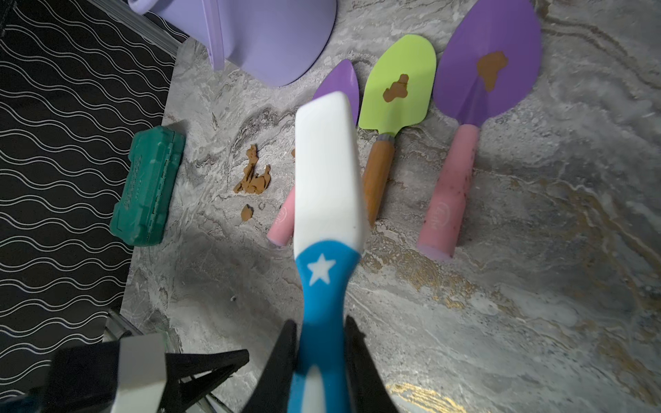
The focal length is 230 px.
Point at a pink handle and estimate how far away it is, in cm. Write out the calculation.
Pixel: (439, 233)
Edge pixels: (432, 259), (468, 124)
Size in pixels = √((468 - 432)² + (259 - 124)²) = 140 px
Actual size ≈ 10.5 cm
Distance = focal length × actual size / size in pixels = 230 × 10.5 / 140 = 17.2 cm
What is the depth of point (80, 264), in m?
0.553
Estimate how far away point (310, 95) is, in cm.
32.2
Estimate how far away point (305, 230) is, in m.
0.105
